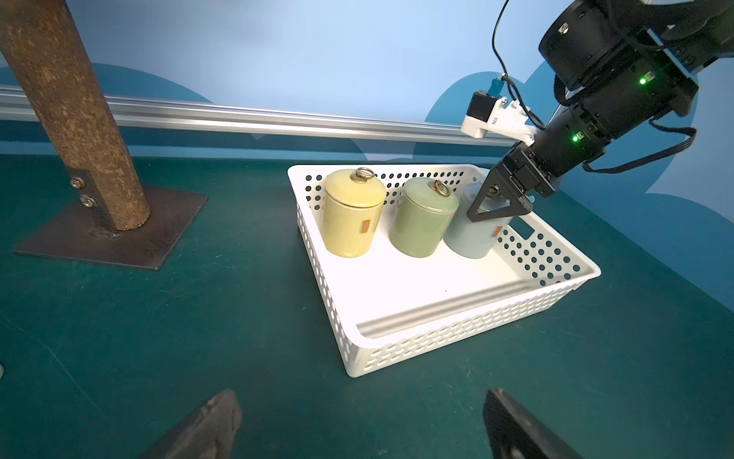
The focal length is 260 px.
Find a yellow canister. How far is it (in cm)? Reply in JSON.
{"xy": [355, 190], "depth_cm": 30.3}
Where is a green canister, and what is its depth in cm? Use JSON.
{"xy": [426, 203], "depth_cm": 32.4}
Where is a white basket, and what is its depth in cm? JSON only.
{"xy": [406, 305], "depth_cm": 31.4}
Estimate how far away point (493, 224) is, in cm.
35.8
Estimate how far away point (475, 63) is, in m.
0.539
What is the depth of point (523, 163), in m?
0.298
